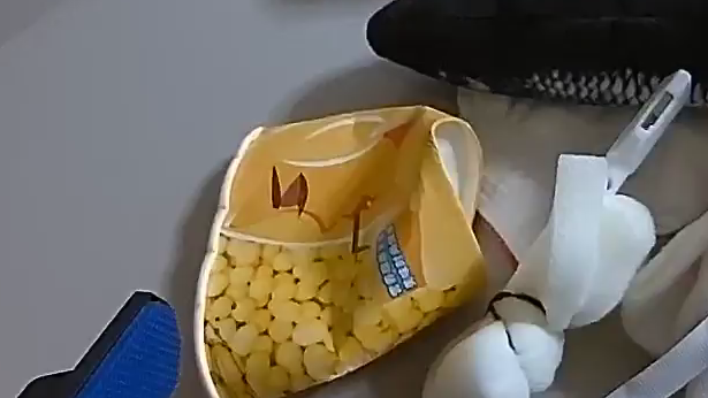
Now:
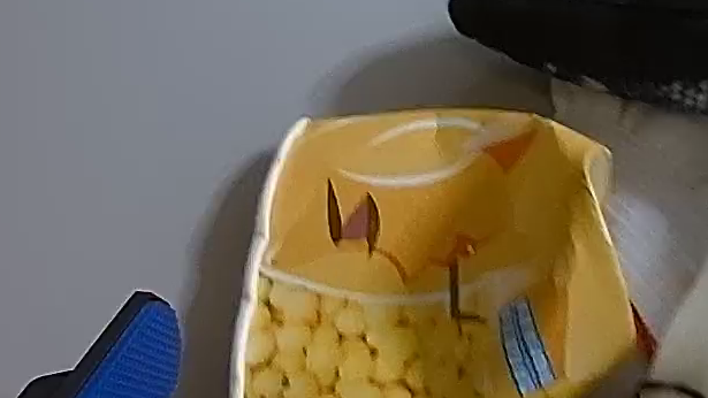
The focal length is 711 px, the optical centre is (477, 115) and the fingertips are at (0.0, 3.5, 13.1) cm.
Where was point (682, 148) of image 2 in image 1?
[559, 133]
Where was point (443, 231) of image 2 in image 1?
[352, 194]
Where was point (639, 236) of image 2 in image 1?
[515, 200]
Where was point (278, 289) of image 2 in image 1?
[233, 244]
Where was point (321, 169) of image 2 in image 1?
[270, 160]
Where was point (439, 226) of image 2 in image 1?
[349, 191]
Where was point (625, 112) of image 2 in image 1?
[513, 107]
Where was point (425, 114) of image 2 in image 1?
[347, 115]
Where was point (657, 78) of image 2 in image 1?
[521, 73]
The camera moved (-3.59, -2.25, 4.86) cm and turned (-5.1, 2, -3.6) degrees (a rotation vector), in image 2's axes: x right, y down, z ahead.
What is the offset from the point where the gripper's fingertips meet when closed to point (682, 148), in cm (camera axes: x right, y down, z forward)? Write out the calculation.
In image 1: (559, 133)
Lens distortion: small
Corrected for the turn = (559, 133) rotated by (5.1, -2, 3.6) degrees = (535, 74)
Disparity in x = 535 - 682 = -147 px
Pixels from centre = 535 - 477 = 58 px
Depth = (focal length * move right - pixels from centre * move ahead) / disparity = (711 * (-3.59) - 58 * 4.86) / (-147) = (-2552.49 - 281.88) / (-147) = -2834.37 / (-147) = 19.3 cm
Right of the camera = (x - centre x) * depth / focal length = (682 - 477) * 19.3 / 711 = 5.6 cm
Down from the camera = (y - centre y) * depth / focal length = (148 - 115) * 19.3 / 711 = 0.9 cm
Offset = (right, down, depth) - fingertips = (5.6, 0.9, 19.3) - (0.0, 3.5, 13.1) = (5.6, -2.6, 6.2) cm
Between the fingers? no
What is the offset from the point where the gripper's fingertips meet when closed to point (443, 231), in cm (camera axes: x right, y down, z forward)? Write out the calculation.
In image 1: (352, 194)
Lens distortion: small
Corrected for the turn = (352, 194) rotated by (5.1, -2, 3.6) degrees = (324, 122)
Disparity in x = 324 - 443 = -119 px
Pixels from centre = 324 - 477 = -153 px
Depth = (focal length * move right - pixels from centre * move ahead) / disparity = (711 * (-3.59) - (-153) * 4.86) / (-119) = (-2552.49 - (-743.58)) / (-119) = -1808.91 / (-119) = 15.2 cm
Right of the camera = (x - centre x) * depth / focal length = (443 - 477) * 15.2 / 711 = -0.7 cm
Down from the camera = (y - centre y) * depth / focal length = (231 - 115) * 15.2 / 711 = 2.5 cm
Offset = (right, down, depth) - fingertips = (-0.7, 2.5, 15.2) - (0.0, 3.5, 13.1) = (-0.7, -1.0, 2.1) cm
Between the fingers? no
